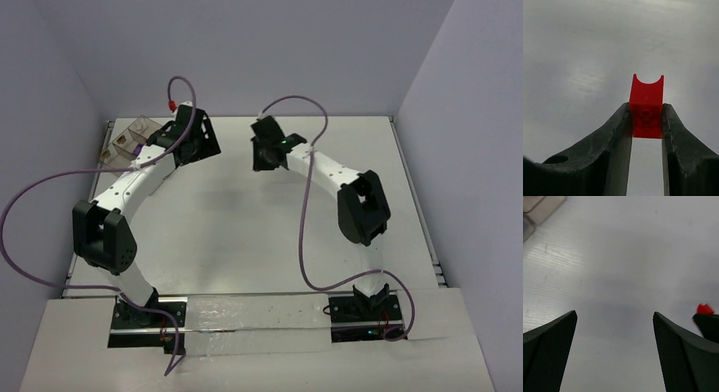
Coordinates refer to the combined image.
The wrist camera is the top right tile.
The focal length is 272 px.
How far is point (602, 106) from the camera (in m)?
0.274
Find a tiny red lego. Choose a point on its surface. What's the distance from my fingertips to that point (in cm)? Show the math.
Where the fingertips would meet: at (647, 109), depth ≈ 14.9 cm
Tiny red lego: at (646, 105), depth ≈ 13.5 cm
Ahead = object depth - fingertip depth = 13.5 - 14.9 = -1.4 cm
Right of the fingertips ≈ 0.0 cm
Down from the fingertips ≈ -0.4 cm
Straight-line distance = √(ahead² + right² + down²) = √((-1.4)² + 0.0² + (-0.4)²) = 1.5 cm
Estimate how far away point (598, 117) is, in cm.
27.9
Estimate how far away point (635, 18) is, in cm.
24.6
